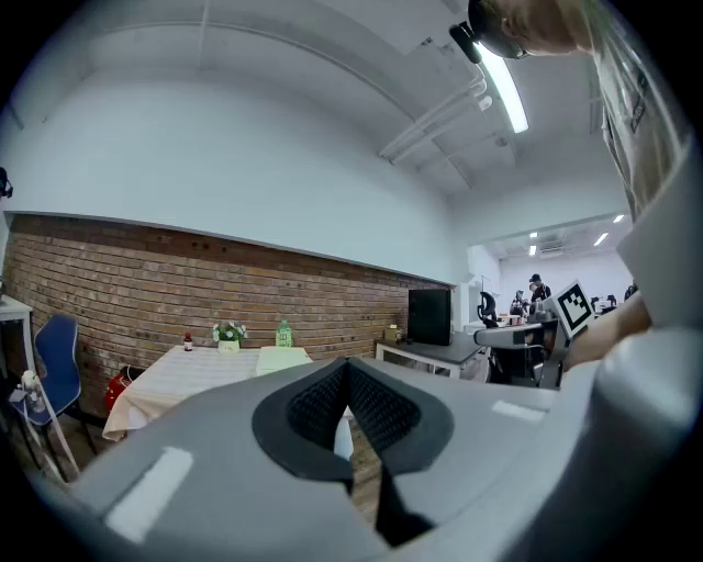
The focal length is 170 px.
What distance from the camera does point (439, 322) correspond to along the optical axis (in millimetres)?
1301

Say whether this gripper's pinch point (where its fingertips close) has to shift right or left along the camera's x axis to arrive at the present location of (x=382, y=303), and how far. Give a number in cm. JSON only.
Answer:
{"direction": "right", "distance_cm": 33.0}

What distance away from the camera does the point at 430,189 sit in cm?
241.5

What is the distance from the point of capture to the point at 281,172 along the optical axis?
103.0 centimetres

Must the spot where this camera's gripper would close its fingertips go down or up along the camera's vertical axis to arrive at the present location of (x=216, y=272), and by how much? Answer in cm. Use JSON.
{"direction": "up", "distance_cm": 9.2}

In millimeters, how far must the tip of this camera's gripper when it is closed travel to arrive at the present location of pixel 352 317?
1329

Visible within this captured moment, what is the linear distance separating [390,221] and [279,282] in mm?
1241

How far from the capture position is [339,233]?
1.265m

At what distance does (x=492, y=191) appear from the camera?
86.56 inches

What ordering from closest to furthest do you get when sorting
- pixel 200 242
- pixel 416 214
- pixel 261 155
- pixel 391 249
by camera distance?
pixel 200 242, pixel 261 155, pixel 391 249, pixel 416 214

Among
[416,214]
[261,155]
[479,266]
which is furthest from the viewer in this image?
[479,266]

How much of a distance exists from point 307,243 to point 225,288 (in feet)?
1.981

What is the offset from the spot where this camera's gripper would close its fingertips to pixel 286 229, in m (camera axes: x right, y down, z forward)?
(-0.420, -0.375, 0.913)

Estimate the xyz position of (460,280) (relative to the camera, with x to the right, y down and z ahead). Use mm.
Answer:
(1916, 24, 2540)

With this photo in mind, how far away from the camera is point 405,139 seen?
152.6cm

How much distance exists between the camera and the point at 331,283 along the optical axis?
1.333m

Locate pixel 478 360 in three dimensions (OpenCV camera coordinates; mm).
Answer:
(2315, 1468, 2359)

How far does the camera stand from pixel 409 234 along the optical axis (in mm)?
1824

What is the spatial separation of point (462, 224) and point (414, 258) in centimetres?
175.0

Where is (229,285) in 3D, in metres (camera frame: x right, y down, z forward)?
(-0.753, 0.043, 0.908)

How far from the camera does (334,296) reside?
133.4cm

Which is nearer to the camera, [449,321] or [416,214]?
[449,321]

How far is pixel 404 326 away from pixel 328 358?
0.985 m

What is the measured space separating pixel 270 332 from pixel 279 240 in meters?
0.605

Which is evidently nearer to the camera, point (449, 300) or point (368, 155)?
point (449, 300)

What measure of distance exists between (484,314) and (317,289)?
1288mm

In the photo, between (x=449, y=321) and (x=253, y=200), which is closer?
(x=253, y=200)
